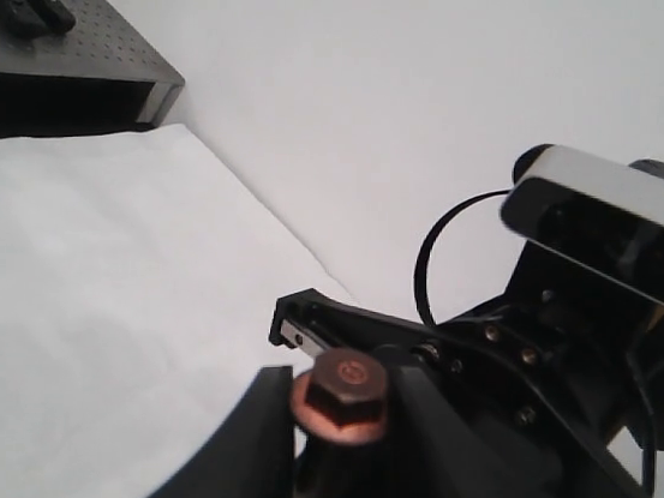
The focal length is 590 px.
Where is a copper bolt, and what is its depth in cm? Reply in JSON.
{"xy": [339, 397], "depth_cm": 9.8}
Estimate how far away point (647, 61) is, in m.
0.626
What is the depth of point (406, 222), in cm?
78.2
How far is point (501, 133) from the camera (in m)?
0.702
